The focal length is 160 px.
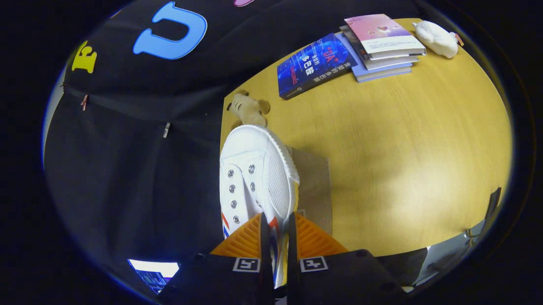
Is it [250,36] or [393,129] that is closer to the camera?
[393,129]

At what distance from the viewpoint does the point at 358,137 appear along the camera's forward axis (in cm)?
33.4

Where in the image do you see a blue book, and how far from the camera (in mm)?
(315, 65), 383 mm

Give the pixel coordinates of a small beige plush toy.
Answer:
(248, 109)

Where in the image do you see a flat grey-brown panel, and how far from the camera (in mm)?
[312, 184], 282 mm

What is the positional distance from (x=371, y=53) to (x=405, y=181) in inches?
12.78

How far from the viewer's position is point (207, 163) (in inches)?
39.59

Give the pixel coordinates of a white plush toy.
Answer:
[437, 39]

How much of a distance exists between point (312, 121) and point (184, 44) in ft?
2.17

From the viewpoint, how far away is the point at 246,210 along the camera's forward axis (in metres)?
0.13

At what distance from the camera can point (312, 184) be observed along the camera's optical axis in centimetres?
28.1

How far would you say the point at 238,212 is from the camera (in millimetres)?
137

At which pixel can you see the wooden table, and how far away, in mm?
(404, 164), 249 mm

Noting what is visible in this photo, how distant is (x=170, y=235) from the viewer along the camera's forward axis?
0.70 metres

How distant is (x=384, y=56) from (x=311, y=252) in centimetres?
42.1

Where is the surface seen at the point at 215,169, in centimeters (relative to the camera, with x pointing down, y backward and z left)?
(13.1, -102.6, 37.1)

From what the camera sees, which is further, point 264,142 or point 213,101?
point 213,101

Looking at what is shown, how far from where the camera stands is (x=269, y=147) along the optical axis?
0.14 m

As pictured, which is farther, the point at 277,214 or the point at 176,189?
the point at 176,189

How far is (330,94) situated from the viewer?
40.1cm

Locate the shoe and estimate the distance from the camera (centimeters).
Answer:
(256, 174), 14.0 centimeters

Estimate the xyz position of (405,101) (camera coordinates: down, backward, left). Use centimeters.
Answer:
(-13.4, -25.4, -29.9)

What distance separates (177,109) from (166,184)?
0.54 m
